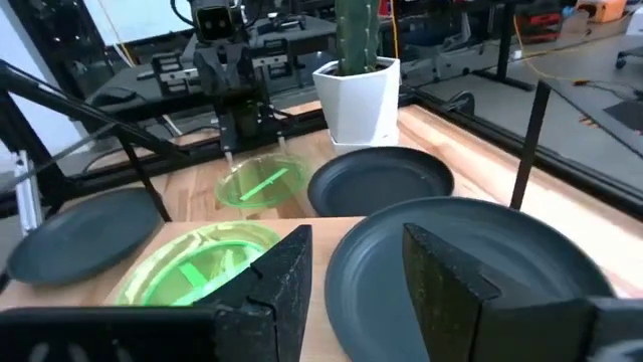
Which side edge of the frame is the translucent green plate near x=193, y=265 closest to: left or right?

Left

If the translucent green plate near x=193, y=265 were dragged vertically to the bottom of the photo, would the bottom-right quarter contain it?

No

